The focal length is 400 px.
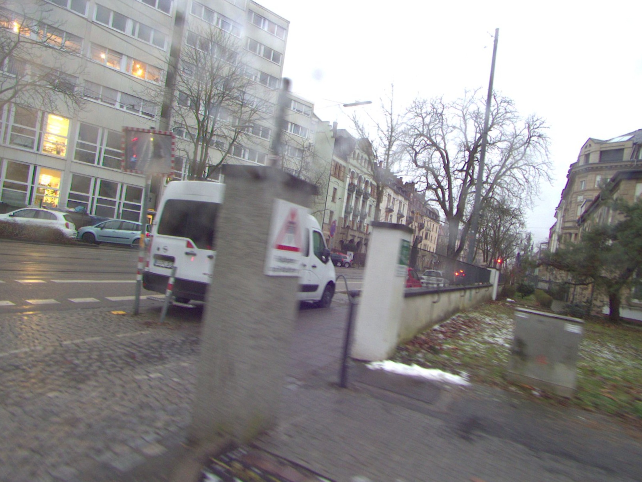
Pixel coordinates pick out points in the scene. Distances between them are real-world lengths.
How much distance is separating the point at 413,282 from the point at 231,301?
330 centimetres

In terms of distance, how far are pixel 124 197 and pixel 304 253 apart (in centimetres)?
3335

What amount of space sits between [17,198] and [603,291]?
35344 millimetres

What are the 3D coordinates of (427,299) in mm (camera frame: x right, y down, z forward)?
(2067, 1093, 7510)

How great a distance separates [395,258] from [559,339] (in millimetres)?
2301

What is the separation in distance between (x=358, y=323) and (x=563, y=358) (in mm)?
4663

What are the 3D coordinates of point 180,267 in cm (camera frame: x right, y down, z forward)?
(-258, 48, 748)

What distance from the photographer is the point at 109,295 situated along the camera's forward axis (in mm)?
8719

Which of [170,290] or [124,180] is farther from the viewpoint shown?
[124,180]

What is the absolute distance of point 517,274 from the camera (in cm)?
2377

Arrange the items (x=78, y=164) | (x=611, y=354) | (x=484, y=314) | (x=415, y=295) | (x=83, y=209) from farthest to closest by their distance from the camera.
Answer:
(x=78, y=164)
(x=83, y=209)
(x=484, y=314)
(x=611, y=354)
(x=415, y=295)

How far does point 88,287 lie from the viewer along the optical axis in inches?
359

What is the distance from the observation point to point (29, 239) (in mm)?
17954

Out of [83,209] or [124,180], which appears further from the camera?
[124,180]

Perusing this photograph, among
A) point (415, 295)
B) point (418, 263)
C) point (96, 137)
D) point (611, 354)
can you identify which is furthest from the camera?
point (96, 137)

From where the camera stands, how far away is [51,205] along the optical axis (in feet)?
98.1

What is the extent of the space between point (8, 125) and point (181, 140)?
12968mm

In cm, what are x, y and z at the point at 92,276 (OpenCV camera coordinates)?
(-606, 91, 1083)

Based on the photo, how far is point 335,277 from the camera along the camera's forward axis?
451 inches

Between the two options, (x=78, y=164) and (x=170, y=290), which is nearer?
(x=170, y=290)

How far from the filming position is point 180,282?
7089mm

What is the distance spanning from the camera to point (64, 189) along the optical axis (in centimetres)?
3013

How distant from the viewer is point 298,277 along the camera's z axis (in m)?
3.07
